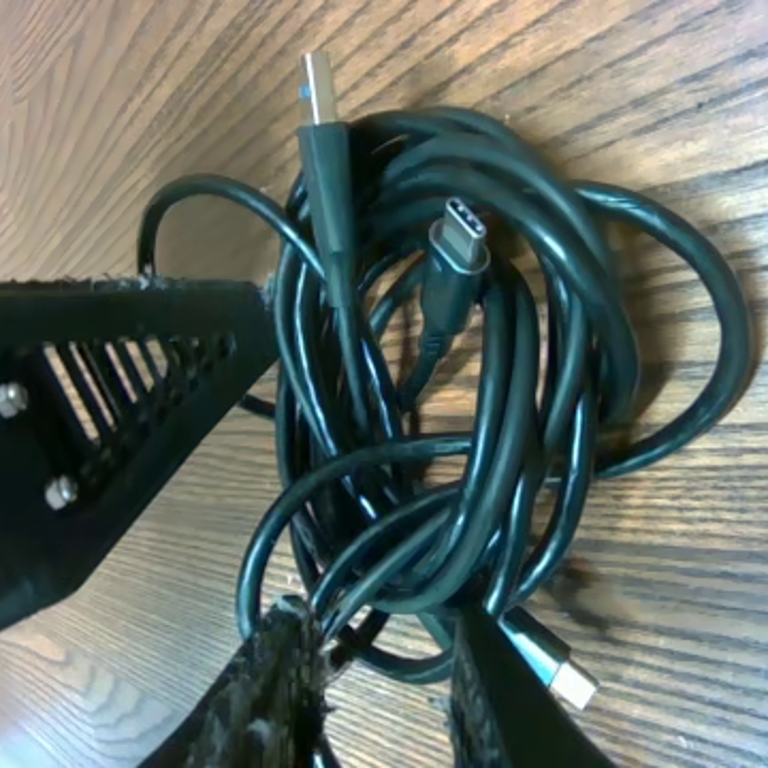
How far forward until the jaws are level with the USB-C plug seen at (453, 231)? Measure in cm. 4.7 cm
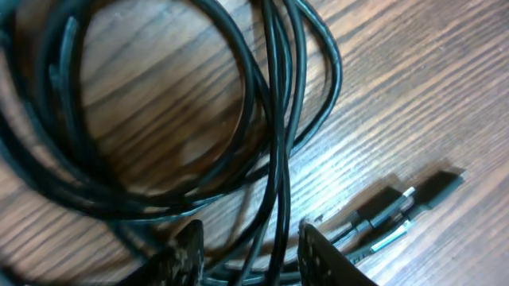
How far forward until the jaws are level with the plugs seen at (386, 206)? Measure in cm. 4.0 cm
